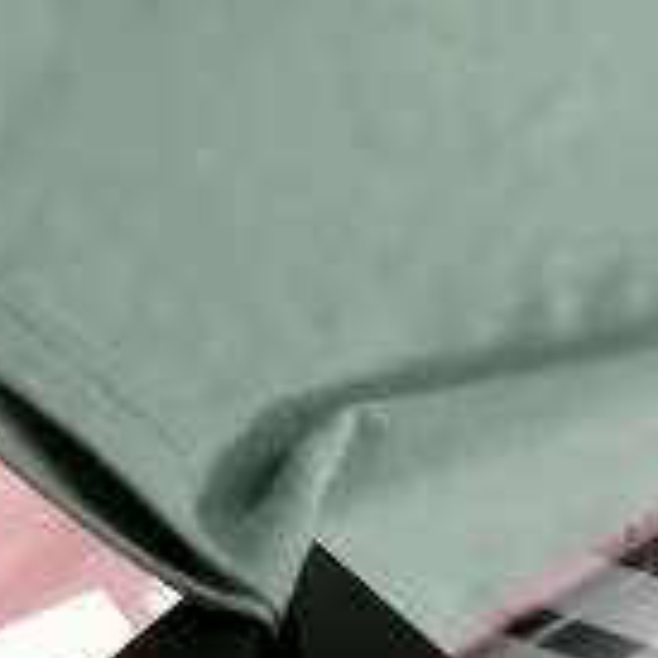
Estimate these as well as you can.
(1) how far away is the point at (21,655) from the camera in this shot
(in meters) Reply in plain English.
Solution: The camera is separated from the point at (21,655) by 0.293 m.
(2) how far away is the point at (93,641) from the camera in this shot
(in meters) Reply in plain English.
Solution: The camera is separated from the point at (93,641) by 0.308 m.
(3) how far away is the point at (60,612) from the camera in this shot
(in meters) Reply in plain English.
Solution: The camera is separated from the point at (60,612) by 0.297 m.
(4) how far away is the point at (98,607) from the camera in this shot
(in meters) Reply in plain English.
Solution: The camera is separated from the point at (98,607) by 0.306 m.
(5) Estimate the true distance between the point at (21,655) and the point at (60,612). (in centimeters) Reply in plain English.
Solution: Taking depth into account, the point at (21,655) and the point at (60,612) are 1.5 cm apart.
